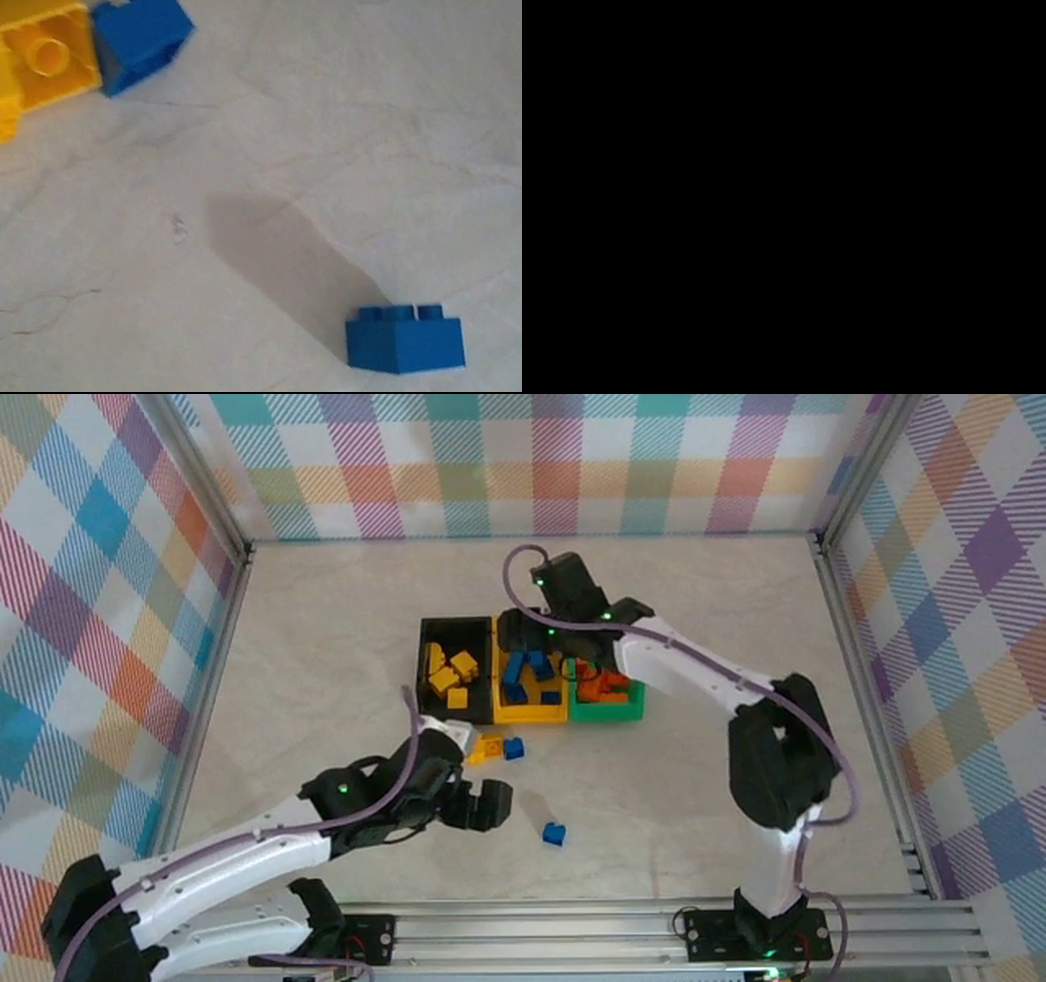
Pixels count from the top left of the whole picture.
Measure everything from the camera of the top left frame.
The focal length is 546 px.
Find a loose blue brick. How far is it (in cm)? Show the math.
Location: (406, 340)
Opposite edges: (346, 342), (463, 336)
Apparent span = √((463 − 346)² + (342 − 336)²) = 117 px
Physical span ≈ 4.3 cm
Distance from the camera = focal length × physical span / apparent span = 546 × 4.3 / 117 = 20.1 cm
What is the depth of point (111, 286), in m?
0.199
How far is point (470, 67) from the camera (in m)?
0.269
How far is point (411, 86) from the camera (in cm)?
25.6
